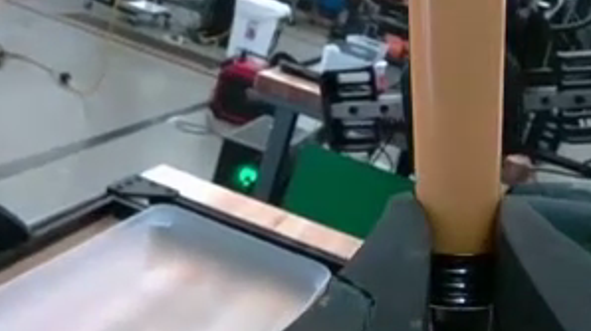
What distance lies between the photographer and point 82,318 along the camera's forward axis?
1.868ft

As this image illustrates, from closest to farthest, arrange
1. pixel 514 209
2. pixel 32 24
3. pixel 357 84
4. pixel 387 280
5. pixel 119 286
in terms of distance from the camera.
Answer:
pixel 387 280
pixel 514 209
pixel 357 84
pixel 119 286
pixel 32 24

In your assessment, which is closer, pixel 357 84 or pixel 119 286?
pixel 357 84

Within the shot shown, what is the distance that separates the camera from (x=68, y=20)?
545.3 centimetres

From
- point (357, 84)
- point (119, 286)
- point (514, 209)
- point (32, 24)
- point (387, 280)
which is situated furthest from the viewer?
point (32, 24)

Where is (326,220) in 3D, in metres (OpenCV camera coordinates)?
(0.085, 0.142, 1.693)

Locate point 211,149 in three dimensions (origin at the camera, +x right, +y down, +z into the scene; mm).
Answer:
(-447, -93, 3647)

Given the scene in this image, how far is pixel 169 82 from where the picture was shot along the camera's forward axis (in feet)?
15.257

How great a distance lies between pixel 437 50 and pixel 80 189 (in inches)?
113.04

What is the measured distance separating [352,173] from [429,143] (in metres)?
1.548

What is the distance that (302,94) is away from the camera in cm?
174.3

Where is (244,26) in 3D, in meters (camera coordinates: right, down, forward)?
(-0.372, -1.063, 4.954)

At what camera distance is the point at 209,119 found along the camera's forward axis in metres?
4.137

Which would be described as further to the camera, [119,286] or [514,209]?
[119,286]

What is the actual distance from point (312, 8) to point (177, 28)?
1173mm

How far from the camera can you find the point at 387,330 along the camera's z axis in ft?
0.208

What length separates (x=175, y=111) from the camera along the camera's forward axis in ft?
13.392

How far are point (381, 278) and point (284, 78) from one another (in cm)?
173.9

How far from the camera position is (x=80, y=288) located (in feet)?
1.891

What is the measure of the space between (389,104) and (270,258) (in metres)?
0.289

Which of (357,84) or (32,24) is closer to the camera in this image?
(357,84)

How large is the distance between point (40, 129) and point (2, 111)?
0.247 meters

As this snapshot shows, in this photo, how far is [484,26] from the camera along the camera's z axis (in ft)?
0.289
